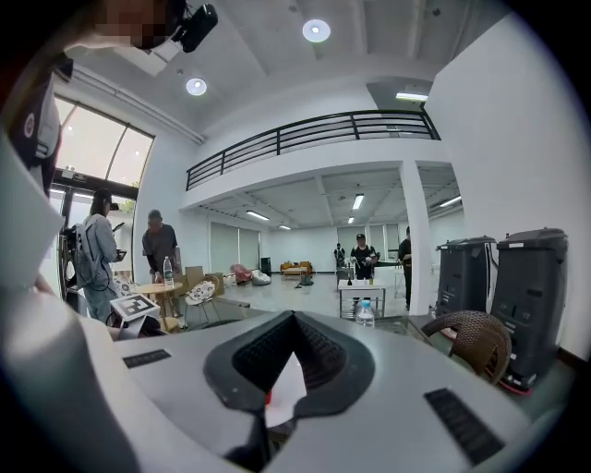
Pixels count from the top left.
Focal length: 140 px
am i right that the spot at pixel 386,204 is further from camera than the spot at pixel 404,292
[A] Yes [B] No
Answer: A
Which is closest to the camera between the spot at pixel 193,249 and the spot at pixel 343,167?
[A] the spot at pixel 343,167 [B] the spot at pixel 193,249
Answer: A
